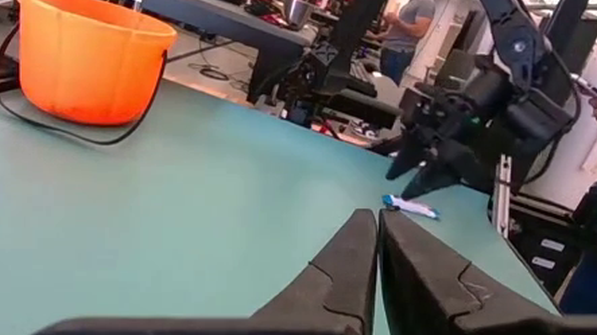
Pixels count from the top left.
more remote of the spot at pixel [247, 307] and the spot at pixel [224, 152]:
the spot at pixel [224, 152]
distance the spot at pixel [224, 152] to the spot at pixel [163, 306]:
32.3cm
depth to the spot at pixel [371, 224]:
9.5cm
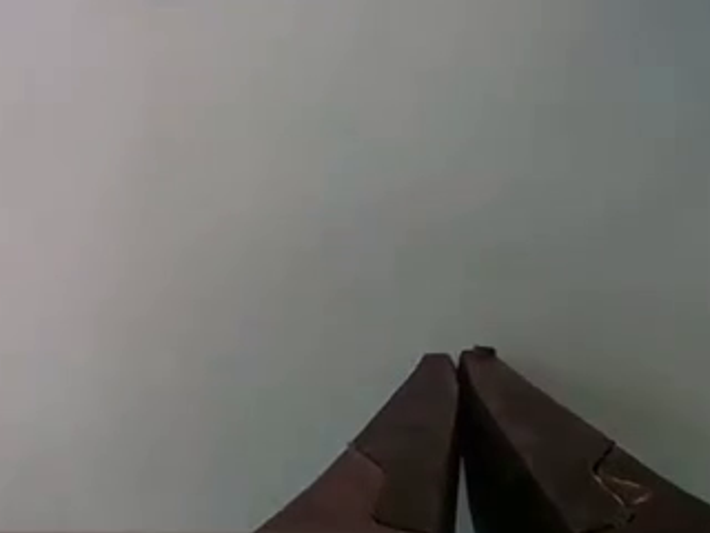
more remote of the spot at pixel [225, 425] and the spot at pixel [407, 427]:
the spot at pixel [225, 425]
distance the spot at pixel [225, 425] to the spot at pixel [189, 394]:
0.8cm
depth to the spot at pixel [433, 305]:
10.4cm
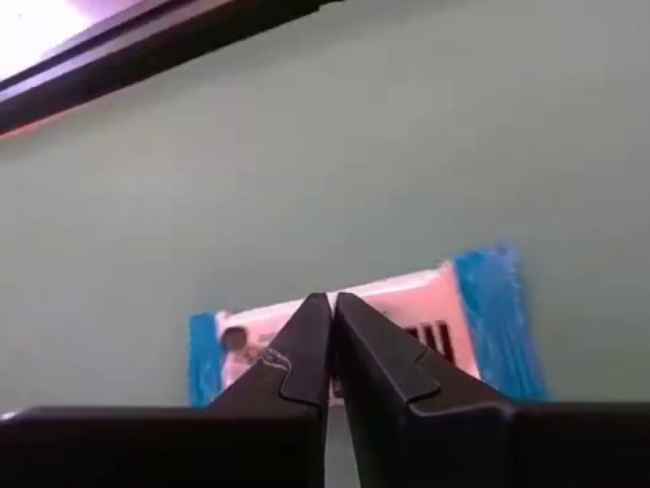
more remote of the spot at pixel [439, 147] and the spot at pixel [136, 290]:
the spot at pixel [136, 290]
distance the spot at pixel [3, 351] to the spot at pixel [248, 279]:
12.8cm
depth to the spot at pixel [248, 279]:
13.5cm
